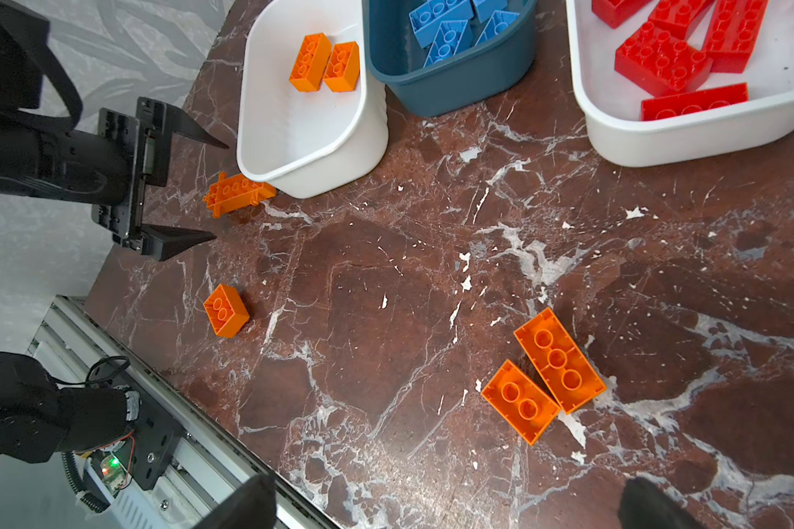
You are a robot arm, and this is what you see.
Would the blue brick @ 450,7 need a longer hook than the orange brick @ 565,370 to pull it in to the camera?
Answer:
yes
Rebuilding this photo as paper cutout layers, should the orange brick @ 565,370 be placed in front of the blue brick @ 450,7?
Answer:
yes
